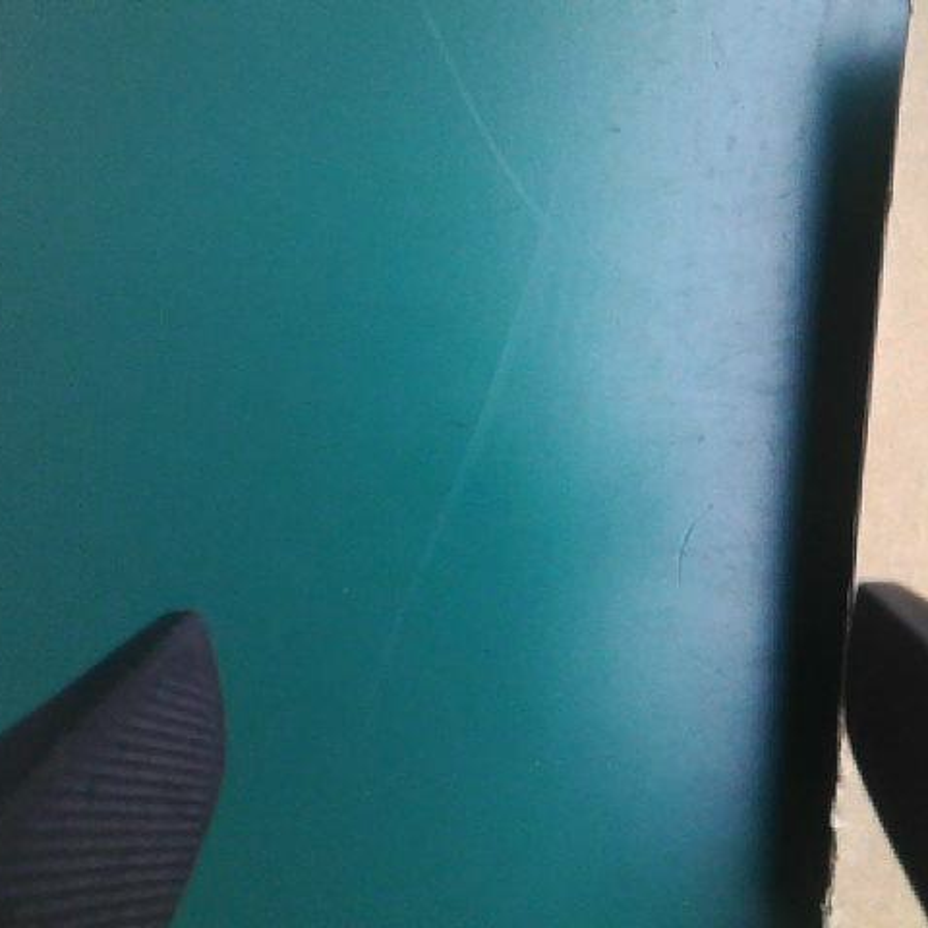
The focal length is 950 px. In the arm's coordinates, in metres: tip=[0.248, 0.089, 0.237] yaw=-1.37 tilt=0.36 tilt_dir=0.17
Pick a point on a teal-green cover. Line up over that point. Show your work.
Teal-green cover: at (366, 329)
Where the gripper would land: (520, 518)
Gap right in the picture ~ -0.046 m
Gap up in the picture ~ 0.059 m
Picture right, in the arm's axes = (cos(yaw), sin(yaw)) = (cos(-1.37), sin(-1.37)) = (0.199, -0.980)
Picture up, in the arm's axes = (-sin(yaw), cos(yaw)) = (0.980, 0.199)
Move = gap right * picture right + gap up * picture up = -0.046 * (0.199, -0.980) + 0.059 * (0.980, 0.199) = (0.049, 0.057) m
Goal = tip + move = (0.248, 0.089) + (0.049, 0.057) = (0.297, 0.146) m
Length of the move = sqrt(0.049**2 + 0.057**2) = 0.075 m
Lined up before the move (within 0.02 m)? 0.075 >= 0.02, so no
